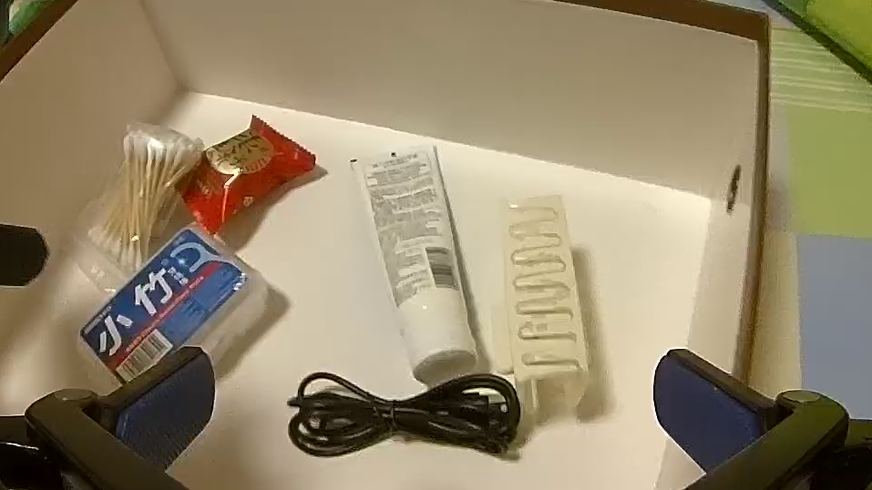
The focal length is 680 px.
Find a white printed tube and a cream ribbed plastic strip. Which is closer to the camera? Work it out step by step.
White printed tube: pixel (415, 260), depth: about 30.1 cm
Cream ribbed plastic strip: pixel (544, 291), depth: about 26.2 cm
Depths: 26.2 < 30.1
Closer to the camera: cream ribbed plastic strip
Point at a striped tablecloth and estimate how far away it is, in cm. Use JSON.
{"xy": [866, 255], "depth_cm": 30.1}
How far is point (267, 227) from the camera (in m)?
0.351
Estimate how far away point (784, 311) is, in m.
0.290
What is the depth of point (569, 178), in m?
0.349
